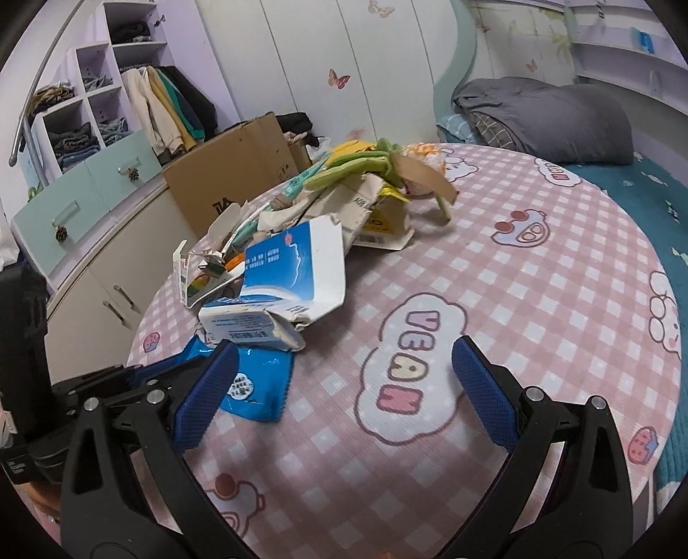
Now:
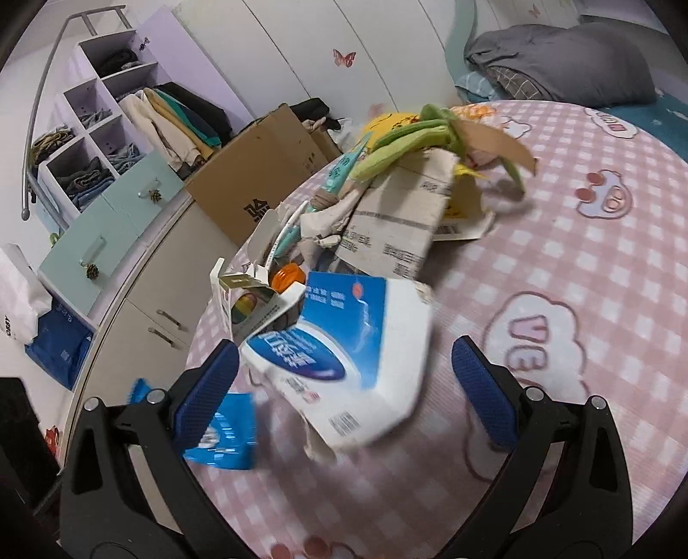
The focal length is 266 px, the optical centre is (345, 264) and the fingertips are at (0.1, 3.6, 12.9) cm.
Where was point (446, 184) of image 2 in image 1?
[371, 201]
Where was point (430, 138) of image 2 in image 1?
[369, 165]
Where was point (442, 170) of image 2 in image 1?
[371, 190]
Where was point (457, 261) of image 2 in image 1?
[377, 265]
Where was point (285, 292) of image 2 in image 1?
[233, 269]
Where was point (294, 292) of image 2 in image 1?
[240, 268]
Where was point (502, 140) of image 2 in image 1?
[429, 174]
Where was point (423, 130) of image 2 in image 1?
[365, 158]
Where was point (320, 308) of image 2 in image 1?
[259, 271]
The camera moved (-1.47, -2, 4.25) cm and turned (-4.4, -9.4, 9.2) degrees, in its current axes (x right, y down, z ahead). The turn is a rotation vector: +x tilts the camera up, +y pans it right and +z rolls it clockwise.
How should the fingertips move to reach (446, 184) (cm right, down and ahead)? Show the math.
Match in image 1: (371, 201)
Lens distortion: too large to triangulate
Estimated depth ≈ 12.0 cm
Right of the camera ≈ 5.0 cm
Down from the camera ≈ -3.9 cm
From the fingertips = (right, down, depth) - fingertips = (5.0, -3.9, 12.0) - (0.1, 3.6, 12.9) = (4.9, -7.5, -0.9) cm
Would closing now pinch that exact spot? no
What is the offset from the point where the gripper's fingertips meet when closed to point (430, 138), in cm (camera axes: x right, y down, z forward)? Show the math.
Match in image 1: (369, 165)
Lens distortion: too large to triangulate
Estimated depth ≈ 14.2 cm
Right of the camera ≈ 5.1 cm
Down from the camera ≈ -7.6 cm
From the fingertips = (right, down, depth) - fingertips = (5.1, -7.6, 14.2) - (0.1, 3.6, 12.9) = (5.0, -11.2, 1.3) cm
Would closing now pinch that exact spot? no
